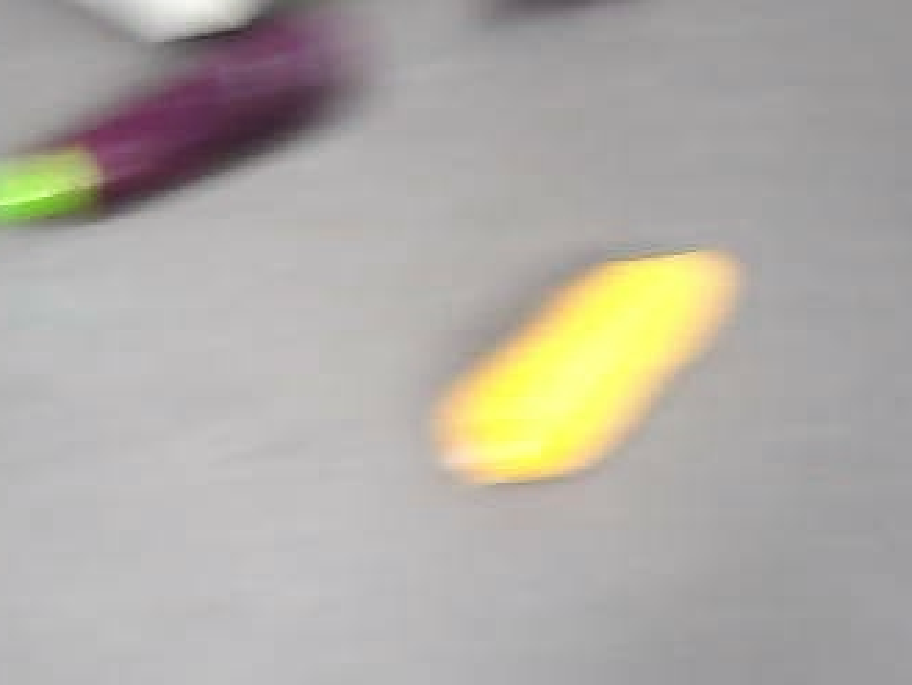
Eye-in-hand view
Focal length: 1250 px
Question: On screen, is the fruit at [586, 364] positioned down or up compared with the eggplant?
Answer: down

Question: answer left or right: which way must the eggplant move to be horizontally centred in the image?
Answer: right

Question: The eggplant: which way does the fruit at [586, 364] have to move to get there, right or left?
Answer: left

